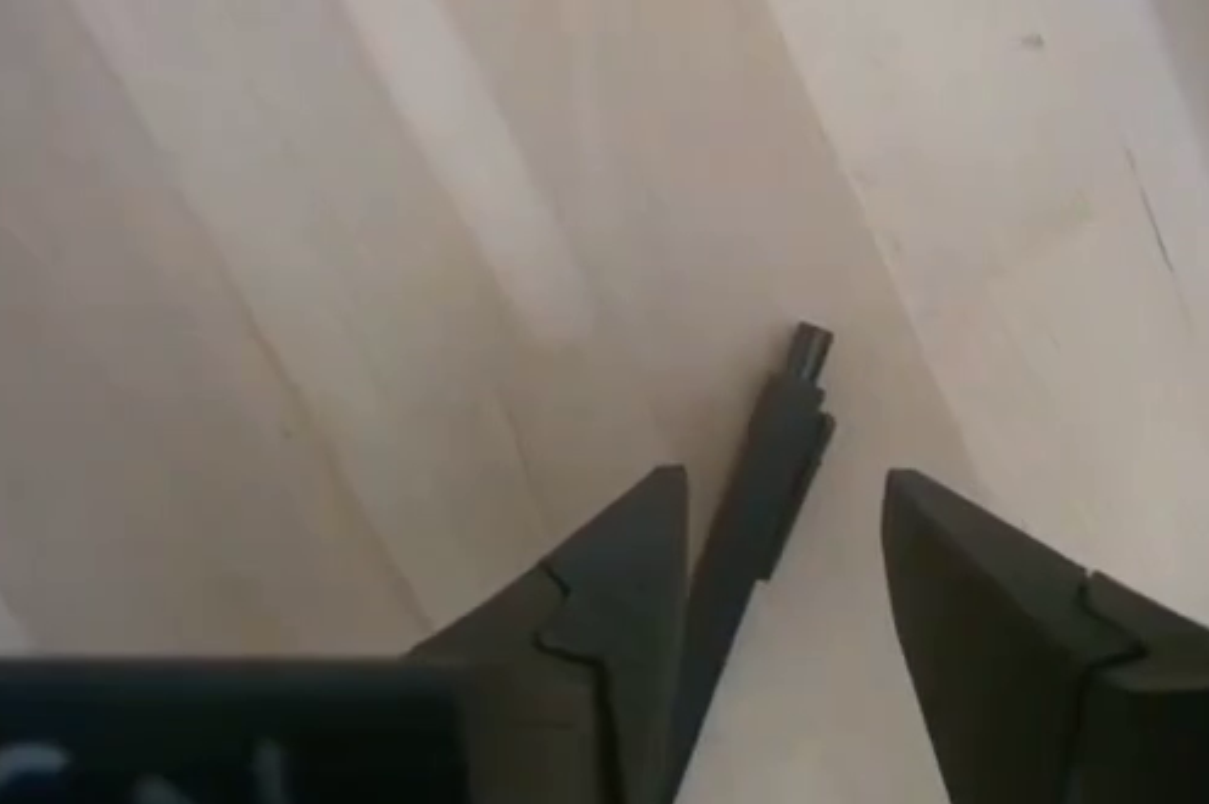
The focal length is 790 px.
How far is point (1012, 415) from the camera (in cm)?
14.9
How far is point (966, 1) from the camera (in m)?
0.14
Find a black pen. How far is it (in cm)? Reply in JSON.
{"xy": [761, 481], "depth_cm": 13.2}
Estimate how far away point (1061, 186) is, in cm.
14.8
